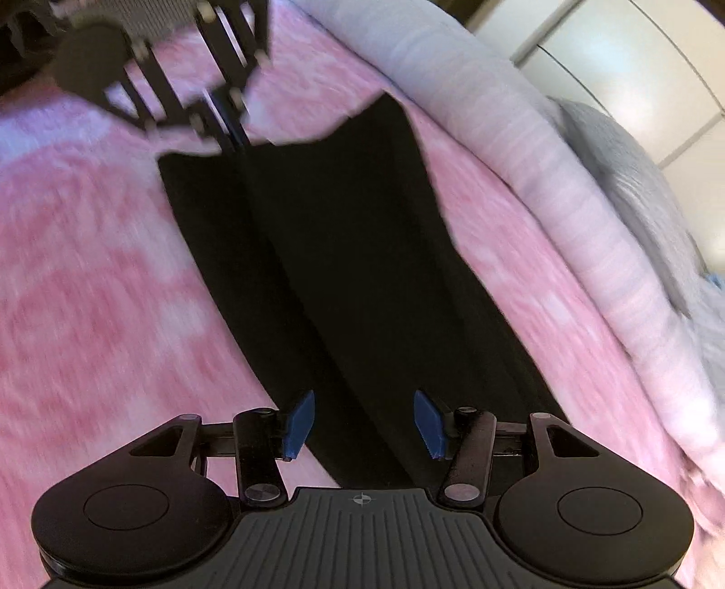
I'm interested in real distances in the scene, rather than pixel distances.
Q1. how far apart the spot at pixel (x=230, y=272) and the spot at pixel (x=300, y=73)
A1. Roughly 28.4 cm.

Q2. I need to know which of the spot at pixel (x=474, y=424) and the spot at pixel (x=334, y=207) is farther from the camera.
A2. It would be the spot at pixel (x=334, y=207).

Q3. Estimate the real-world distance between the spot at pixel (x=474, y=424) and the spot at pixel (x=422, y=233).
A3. Looks like 19.9 cm.

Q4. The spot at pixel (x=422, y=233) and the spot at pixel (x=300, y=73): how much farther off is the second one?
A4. The spot at pixel (x=300, y=73) sits 4.8 cm further back.

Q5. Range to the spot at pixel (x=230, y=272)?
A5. Somewhere near 18.6 cm.

